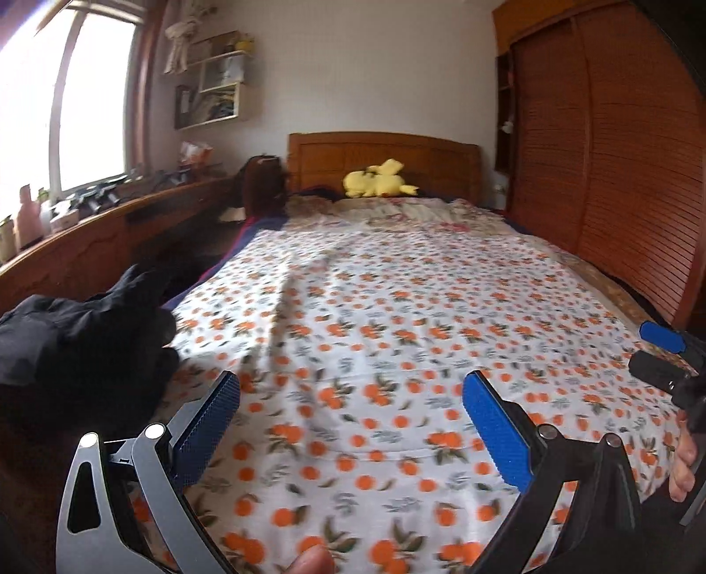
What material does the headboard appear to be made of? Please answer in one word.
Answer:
Wood
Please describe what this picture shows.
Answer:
The picture shows a bedroom with a large bed covered by a white sheet with an orange print, a yellow plush toy near the headboard, a window on the left and a brown wardrobe on the right, with gripper jaws in the foreground.
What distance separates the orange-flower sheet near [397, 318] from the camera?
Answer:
0.58 metres
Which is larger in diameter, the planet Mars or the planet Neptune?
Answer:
Neptune is larger in diameter than Mars.
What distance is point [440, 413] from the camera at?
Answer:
0.34 metres
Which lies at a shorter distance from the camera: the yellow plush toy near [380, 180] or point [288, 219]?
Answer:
Point [288, 219]
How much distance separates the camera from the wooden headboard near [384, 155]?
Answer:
1.80 metres
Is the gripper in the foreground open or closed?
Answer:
The gripper is open.
